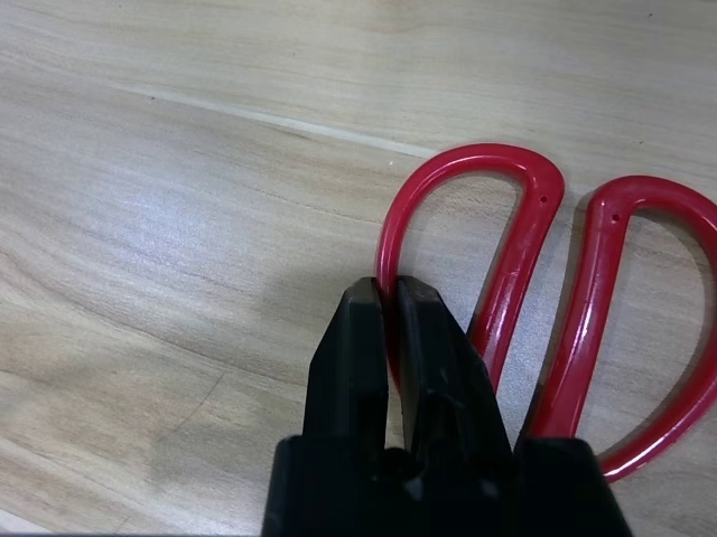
Q: In this picture, how far from the camera is pixel [45, 333]? A rough figure will do.
A: 14 centimeters
Q: What's the camera depth reading for pixel [98, 52]? A rough figure will do.
A: 15 centimeters
Q: Tell me the distance from the camera to pixel [98, 21]. A rough figure will do.
A: 15 centimeters
Q: pixel [320, 405] vs pixel [239, 319], which is further away
A: pixel [239, 319]
